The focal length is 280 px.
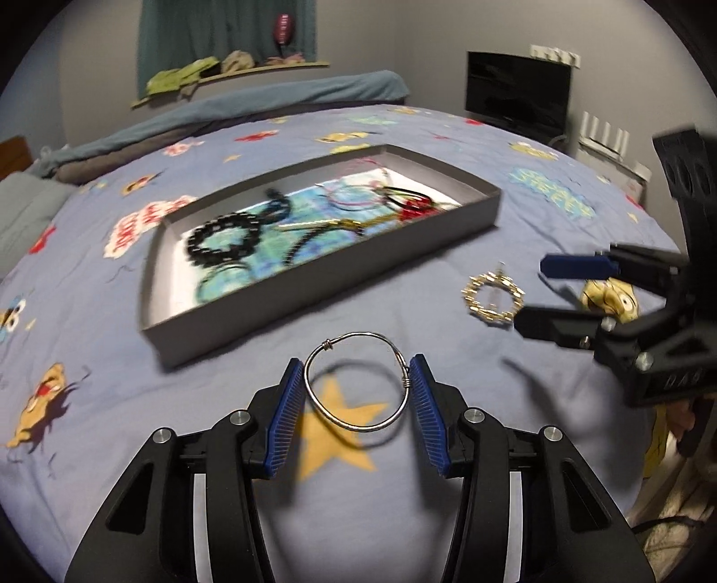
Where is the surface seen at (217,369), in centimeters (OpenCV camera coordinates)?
(-7.9, 4.1, 13.7)

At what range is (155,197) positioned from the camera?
14.37 inches

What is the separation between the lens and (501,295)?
0.537ft

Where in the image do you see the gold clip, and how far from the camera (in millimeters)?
(493, 299), 162 millimeters

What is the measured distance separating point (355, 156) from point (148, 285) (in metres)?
0.278

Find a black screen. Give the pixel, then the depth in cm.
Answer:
(518, 94), 102.6 cm

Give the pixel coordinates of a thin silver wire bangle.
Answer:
[364,428]

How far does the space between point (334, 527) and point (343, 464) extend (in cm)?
3.1

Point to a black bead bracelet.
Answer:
[223,240]

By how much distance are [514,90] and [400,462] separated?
1.757m

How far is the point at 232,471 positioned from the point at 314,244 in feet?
0.625

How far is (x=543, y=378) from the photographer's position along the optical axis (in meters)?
0.128

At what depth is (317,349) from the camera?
5.36 inches

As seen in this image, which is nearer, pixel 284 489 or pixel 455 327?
pixel 284 489

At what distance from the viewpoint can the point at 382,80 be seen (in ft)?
3.265

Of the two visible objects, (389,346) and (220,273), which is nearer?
(389,346)

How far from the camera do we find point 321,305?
0.550ft

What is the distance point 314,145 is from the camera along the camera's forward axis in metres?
0.483

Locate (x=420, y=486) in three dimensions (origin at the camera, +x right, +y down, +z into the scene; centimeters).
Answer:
(2.8, 8.5, 10.1)

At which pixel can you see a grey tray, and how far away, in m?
(314, 286), 0.161 m

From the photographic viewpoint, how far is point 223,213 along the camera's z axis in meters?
0.274

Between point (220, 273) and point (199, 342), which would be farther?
point (220, 273)
